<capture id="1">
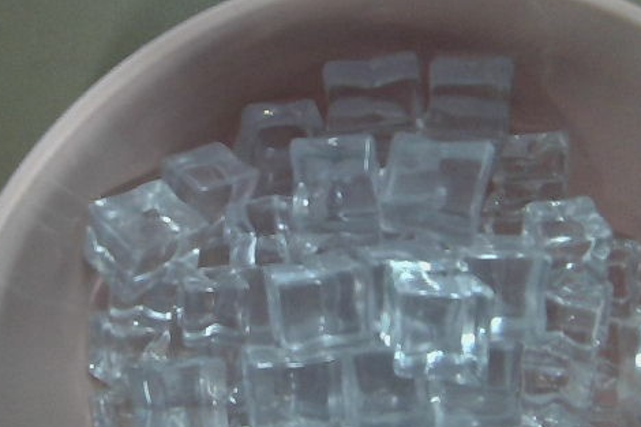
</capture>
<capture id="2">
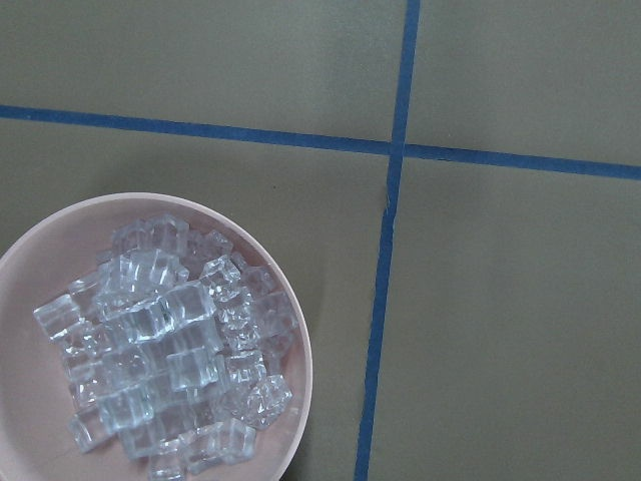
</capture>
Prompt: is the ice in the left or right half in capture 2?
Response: left

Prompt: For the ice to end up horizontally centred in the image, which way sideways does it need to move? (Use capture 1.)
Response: left

